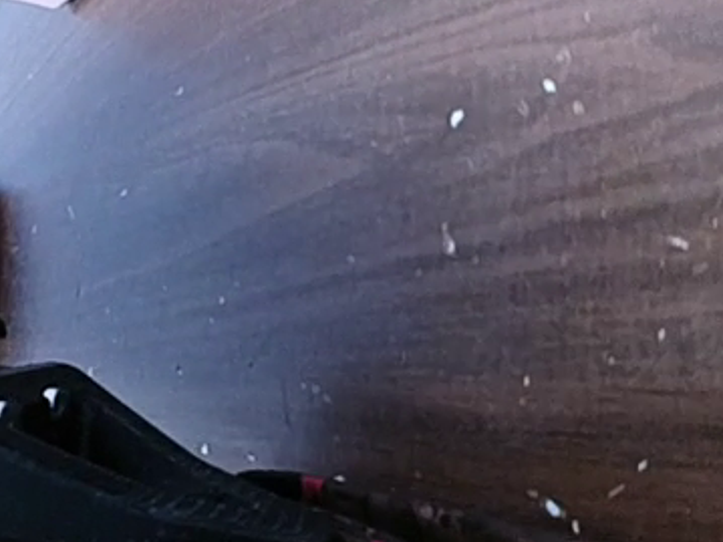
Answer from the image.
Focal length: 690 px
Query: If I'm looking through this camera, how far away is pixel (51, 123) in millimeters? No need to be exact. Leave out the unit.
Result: 354
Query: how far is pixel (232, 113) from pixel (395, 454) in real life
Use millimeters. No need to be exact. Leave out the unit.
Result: 117
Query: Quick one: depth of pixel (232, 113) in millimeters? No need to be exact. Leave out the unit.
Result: 199
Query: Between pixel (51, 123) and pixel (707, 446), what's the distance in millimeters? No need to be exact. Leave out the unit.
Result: 365
